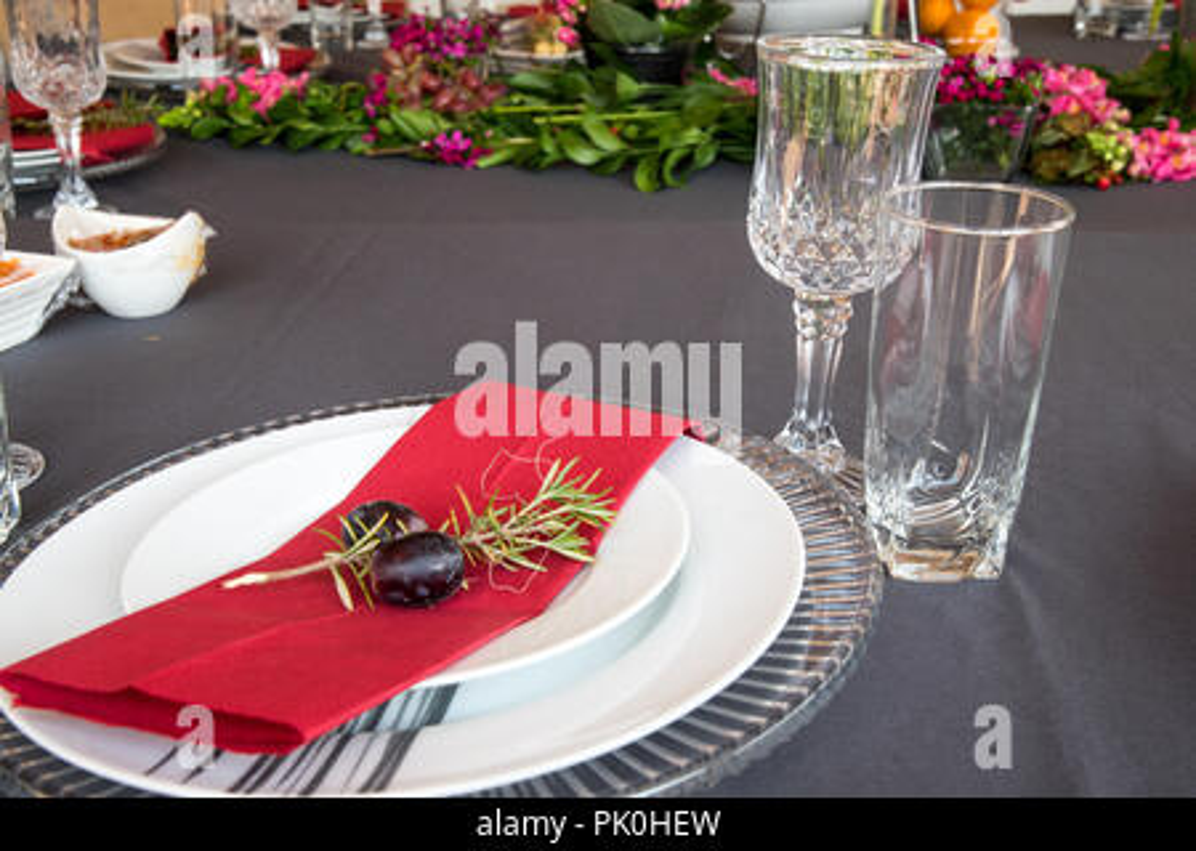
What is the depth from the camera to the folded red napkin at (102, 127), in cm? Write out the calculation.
Edges: (11, 130), (158, 127)
Real span across the line of sight ~ 15.1 cm
Span in pixels = sqrt((158 - 11)**2 + (130 - 127)**2) = 147 px
Focal length ~ 1170 px
Distance from the camera = focal length * real span / span in pixels = 1170 * 15.1 / 147 = 120.2 cm
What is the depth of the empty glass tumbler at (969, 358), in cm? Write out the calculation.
Edges: (984, 182), (919, 581)
Real span across the line of sight ~ 17.5 cm
Span in pixels = sqrt((984 - 919)**2 + (581 - 182)**2) = 404 px
Distance from the camera = focal length * real span / span in pixels = 1170 * 17.5 / 404 = 50.7 cm
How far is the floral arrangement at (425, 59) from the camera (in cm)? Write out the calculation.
Edges: (369, 86), (500, 87)
Real span across the line of sight ~ 14.8 cm
Span in pixels = sqrt((500 - 369)**2 + (87 - 86)**2) = 131 px
Distance from the camera = focal length * real span / span in pixels = 1170 * 14.8 / 131 = 132.2 cm
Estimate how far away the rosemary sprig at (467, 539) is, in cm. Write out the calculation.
Edges: (222, 588), (606, 494)
Real span across the line of sight ~ 16.1 cm
Span in pixels = sqrt((606 - 222)**2 + (588 - 494)**2) = 395 px
Distance from the camera = focal length * real span / span in pixels = 1170 * 16.1 / 395 = 47.7 cm
